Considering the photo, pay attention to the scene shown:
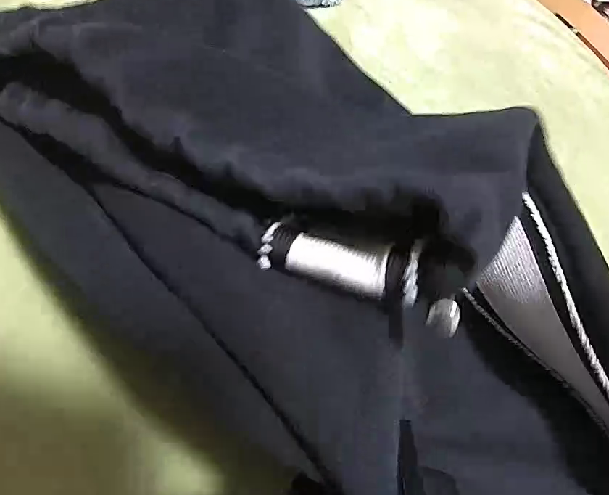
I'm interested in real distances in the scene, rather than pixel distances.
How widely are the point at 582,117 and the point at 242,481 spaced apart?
57.3 centimetres

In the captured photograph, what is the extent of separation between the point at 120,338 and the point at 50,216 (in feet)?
0.154

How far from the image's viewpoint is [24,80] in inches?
5.85

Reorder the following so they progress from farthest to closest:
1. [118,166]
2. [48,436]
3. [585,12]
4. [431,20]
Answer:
[585,12] > [431,20] > [118,166] > [48,436]

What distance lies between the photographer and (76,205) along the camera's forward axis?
0.445 ft

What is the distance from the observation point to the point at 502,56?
1.501 ft

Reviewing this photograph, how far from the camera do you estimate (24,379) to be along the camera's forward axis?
0.116 m

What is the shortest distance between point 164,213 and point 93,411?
0.065 metres

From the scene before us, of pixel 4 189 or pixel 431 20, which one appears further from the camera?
pixel 431 20

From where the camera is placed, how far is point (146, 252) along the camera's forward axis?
13.2cm

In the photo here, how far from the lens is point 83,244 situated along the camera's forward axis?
0.424ft

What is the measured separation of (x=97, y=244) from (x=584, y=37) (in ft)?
3.001

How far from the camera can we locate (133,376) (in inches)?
5.18

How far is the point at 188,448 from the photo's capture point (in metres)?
0.125

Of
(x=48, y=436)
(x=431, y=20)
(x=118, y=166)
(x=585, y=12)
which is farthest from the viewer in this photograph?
(x=585, y=12)

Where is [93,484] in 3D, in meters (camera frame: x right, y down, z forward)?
(-0.065, 0.065, 0.108)

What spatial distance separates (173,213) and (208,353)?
1.83 inches

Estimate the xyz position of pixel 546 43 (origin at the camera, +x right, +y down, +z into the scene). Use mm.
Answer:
(367, -346, 595)

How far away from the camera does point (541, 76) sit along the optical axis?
1.609ft

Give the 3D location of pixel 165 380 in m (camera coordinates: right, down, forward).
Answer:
(-0.045, 0.041, 0.134)

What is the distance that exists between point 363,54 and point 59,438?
0.301 metres

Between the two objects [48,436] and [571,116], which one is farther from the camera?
[571,116]

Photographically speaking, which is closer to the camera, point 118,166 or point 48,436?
point 48,436
